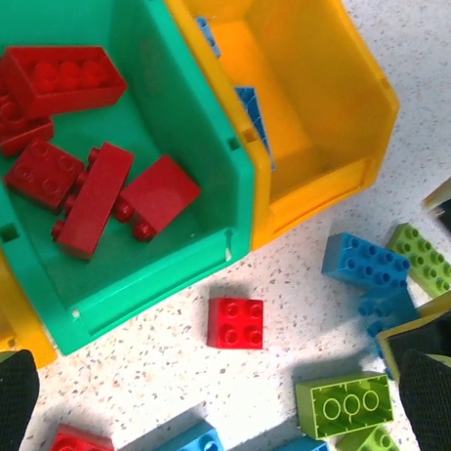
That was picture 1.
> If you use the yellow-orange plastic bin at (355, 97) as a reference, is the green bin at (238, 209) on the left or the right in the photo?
left
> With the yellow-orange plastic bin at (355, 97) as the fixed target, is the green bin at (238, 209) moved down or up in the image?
up
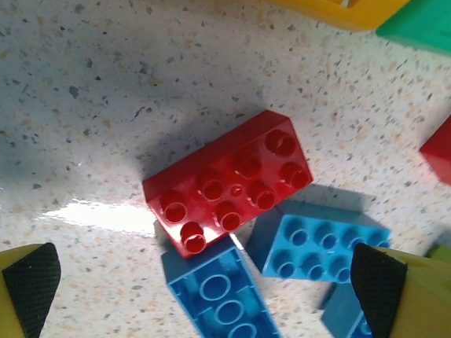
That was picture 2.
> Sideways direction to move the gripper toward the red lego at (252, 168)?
right
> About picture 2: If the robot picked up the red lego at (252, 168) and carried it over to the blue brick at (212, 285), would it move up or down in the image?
down
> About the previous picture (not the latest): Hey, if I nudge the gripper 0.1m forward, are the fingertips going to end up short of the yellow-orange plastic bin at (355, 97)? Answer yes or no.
Yes.
